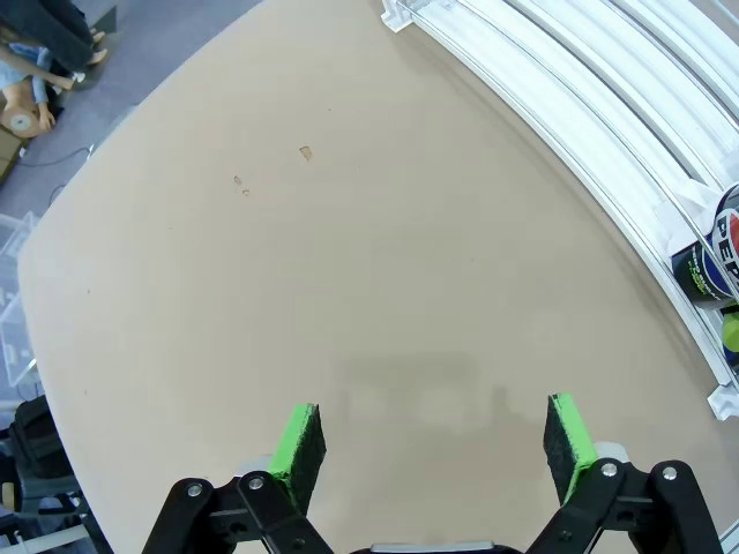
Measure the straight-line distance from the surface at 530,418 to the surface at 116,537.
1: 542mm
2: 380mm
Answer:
2
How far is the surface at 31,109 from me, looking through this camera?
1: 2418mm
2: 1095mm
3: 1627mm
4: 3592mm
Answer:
3
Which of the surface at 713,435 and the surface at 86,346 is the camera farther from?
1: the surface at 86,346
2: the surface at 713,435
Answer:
1
